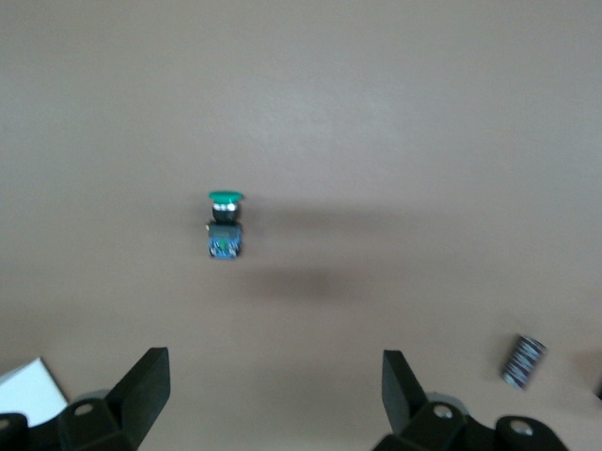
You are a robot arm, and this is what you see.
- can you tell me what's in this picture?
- a robot gripper's two black fingers are over a plain greyish-beige surface with a small green-topped item, a dark striped piece and part of something white at the left edge.
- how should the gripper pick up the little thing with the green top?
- close the fingers gently around its sides and lift it slowly so it doesn't slip.
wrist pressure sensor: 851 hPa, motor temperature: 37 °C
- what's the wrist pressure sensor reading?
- 851 hPa
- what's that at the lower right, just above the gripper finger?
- a small dark object with light stripes
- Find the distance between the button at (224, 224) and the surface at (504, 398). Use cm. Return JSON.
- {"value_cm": 43.8}
